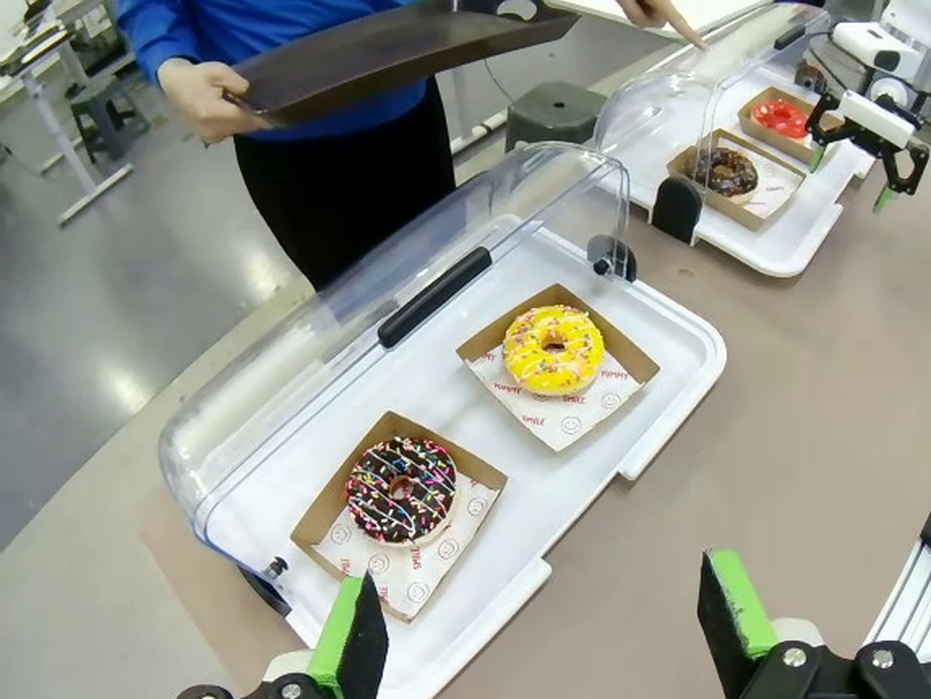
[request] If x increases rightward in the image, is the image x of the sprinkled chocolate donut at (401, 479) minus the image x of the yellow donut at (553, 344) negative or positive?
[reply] Negative.
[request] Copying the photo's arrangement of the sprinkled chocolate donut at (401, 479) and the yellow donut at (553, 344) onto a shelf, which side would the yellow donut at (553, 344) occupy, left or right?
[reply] Right.
